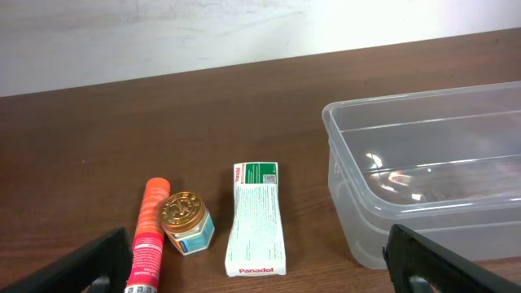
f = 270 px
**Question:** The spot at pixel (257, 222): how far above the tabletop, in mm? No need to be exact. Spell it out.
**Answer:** thirty millimetres

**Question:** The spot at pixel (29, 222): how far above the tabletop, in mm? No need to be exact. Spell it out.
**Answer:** zero millimetres

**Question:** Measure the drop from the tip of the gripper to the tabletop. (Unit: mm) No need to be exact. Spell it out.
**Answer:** one hundred fifty-two millimetres

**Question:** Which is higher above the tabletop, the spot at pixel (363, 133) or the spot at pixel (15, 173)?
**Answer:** the spot at pixel (363, 133)

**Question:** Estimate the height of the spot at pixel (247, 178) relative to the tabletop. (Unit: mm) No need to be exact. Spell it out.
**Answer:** thirty-one millimetres

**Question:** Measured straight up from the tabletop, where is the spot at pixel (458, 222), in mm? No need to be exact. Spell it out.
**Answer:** sixty-three millimetres

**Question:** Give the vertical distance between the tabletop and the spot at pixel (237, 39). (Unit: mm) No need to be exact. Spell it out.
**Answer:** fifty-four millimetres

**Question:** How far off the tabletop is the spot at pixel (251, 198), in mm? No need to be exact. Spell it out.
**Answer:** thirty-one millimetres

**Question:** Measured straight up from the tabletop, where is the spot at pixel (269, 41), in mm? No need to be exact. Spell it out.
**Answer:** forty-one millimetres

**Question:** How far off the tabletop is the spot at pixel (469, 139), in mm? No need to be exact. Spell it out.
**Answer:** thirty-three millimetres

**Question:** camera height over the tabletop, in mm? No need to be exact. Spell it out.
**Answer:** two hundred thirty-nine millimetres

